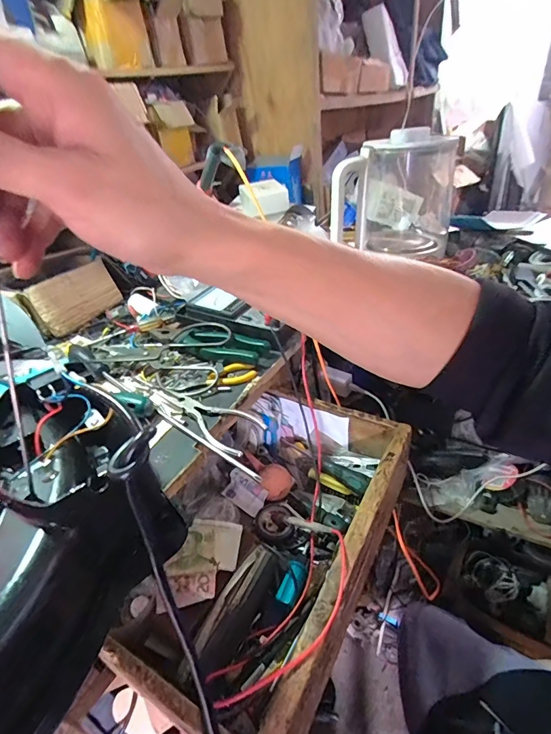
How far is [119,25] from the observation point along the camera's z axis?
708 millimetres

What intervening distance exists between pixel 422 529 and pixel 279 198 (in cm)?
82.5

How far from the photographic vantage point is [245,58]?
0.951 meters

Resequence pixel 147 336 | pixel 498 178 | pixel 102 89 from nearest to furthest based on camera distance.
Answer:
1. pixel 102 89
2. pixel 147 336
3. pixel 498 178

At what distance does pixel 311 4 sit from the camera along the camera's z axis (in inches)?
34.08

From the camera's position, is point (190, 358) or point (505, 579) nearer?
point (190, 358)

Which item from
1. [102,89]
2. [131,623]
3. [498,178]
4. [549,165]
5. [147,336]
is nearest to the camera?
[102,89]

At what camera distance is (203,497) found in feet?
1.929

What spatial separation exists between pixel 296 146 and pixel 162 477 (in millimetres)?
915

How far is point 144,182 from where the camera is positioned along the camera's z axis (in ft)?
0.604

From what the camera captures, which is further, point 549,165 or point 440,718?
point 549,165

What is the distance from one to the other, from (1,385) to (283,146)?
87.6 centimetres

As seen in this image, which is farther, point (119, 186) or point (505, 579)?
point (505, 579)

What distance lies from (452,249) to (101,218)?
0.635 m

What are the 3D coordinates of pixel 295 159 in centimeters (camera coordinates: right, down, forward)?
(5.1, -52.8, 102.5)

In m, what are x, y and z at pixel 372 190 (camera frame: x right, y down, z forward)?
(0.175, -0.321, 0.730)

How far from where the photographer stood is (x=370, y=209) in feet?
2.546

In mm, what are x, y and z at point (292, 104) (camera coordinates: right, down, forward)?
(41, -628, 960)

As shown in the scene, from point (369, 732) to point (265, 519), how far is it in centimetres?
65.9

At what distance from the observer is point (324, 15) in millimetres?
918

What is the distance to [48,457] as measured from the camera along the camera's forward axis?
303 millimetres

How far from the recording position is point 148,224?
18.8 cm

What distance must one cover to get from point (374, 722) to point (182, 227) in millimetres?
1079
